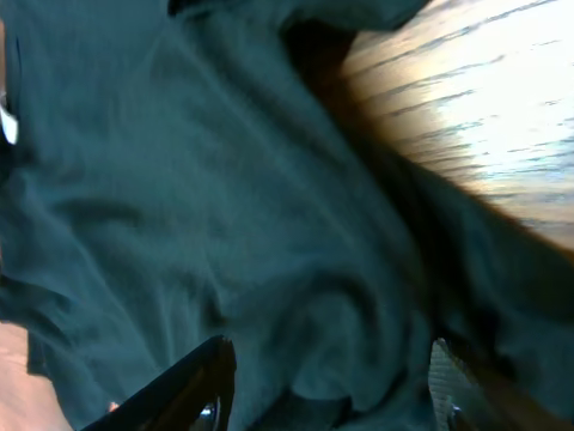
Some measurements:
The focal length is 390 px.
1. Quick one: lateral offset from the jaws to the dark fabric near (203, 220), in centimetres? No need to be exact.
7 centimetres left
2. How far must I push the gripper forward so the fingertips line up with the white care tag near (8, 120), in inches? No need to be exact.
10 inches
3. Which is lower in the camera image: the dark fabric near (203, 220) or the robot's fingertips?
the robot's fingertips
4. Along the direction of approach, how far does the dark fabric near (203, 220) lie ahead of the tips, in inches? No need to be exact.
4 inches
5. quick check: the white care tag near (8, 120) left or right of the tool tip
left
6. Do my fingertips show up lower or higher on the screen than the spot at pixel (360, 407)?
higher
